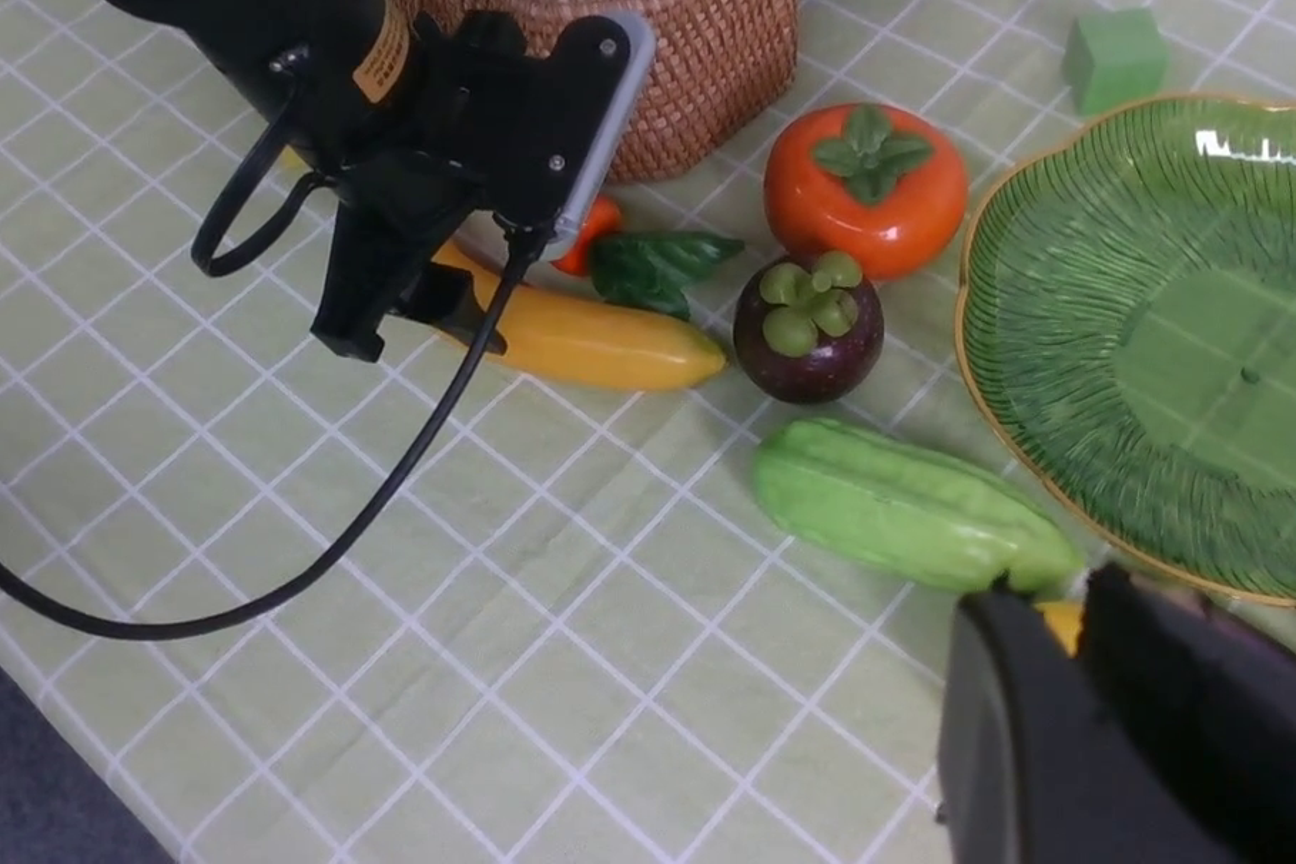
1. Quick check: is the persimmon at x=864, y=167 less than 20 cm wide? Reply YES or NO.
YES.
2. Camera stays still; the persimmon moves. Right or left to be horizontally centred?
Left.
